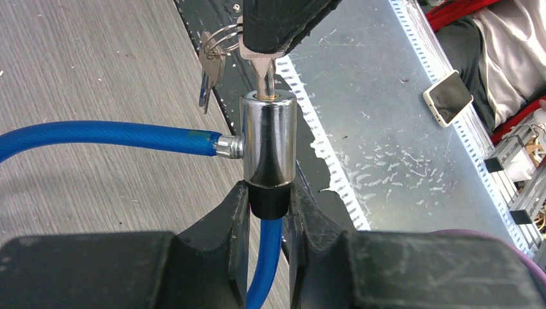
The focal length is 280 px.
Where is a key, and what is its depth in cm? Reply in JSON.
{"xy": [211, 57], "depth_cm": 11.2}
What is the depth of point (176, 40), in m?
0.318
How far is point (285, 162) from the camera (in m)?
0.123
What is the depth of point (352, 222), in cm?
35.7
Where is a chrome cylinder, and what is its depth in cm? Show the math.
Pixel: (268, 115)
Edge pixels: (268, 99), (268, 188)
Span in the image = 188 - 99 = 89 px
Actual span ≈ 3.9 cm
Distance from the camera = focal length × actual span / span in the image = 280 × 3.9 / 89 = 12.3 cm
